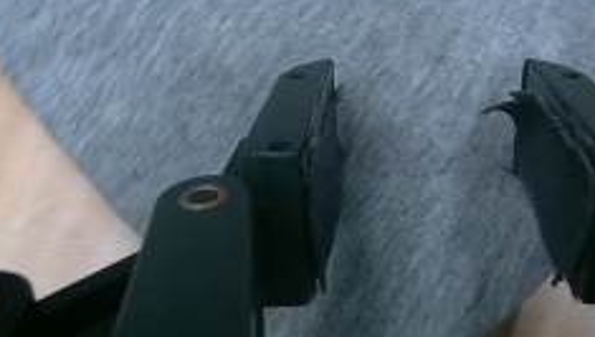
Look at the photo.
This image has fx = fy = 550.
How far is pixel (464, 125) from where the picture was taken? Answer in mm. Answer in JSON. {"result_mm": 100}
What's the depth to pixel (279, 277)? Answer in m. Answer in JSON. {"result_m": 0.081}
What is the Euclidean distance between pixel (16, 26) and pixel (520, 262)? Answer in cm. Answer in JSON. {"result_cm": 11.7}
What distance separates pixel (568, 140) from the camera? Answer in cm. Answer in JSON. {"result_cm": 7.6}
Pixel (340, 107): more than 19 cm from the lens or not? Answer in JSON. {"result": false}
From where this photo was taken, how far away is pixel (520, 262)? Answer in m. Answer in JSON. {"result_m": 0.092}
